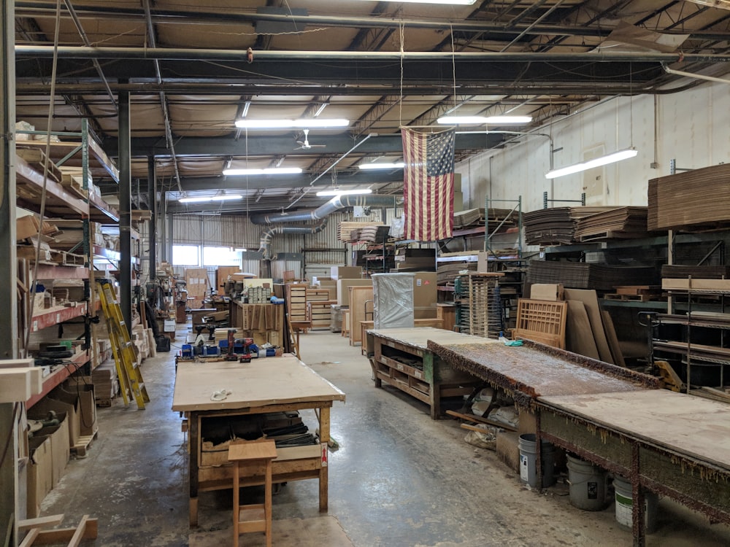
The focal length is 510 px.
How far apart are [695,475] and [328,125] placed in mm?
7846

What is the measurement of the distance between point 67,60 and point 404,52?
5167mm

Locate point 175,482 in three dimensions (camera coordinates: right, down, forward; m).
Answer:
(-1.70, 1.87, 4.59)

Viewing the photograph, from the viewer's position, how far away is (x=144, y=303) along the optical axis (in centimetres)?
1172

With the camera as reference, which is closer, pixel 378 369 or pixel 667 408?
pixel 667 408

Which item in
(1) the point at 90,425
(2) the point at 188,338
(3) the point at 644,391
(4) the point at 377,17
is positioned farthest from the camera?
(2) the point at 188,338

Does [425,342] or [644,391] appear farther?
[425,342]

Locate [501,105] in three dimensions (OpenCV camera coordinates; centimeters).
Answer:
(312, -384, 1169)

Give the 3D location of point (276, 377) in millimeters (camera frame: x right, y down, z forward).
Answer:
(-784, 920, 4531)

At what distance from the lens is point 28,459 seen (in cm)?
387

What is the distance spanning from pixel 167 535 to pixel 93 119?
9.71m

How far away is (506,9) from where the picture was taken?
7.15 m

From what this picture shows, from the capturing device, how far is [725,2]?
5.29m

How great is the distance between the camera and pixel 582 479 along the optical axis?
3.96 metres

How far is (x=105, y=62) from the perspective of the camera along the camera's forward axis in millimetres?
7918

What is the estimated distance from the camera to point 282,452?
149 inches

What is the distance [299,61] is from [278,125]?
5.46ft

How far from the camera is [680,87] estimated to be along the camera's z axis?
8.69 meters

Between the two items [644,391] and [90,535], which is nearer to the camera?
[90,535]

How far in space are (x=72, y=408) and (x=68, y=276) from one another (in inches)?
54.0

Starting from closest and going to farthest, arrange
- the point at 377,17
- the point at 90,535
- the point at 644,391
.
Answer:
the point at 90,535
the point at 644,391
the point at 377,17

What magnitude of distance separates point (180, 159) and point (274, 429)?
1161 centimetres

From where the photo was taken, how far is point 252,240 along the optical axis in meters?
25.8
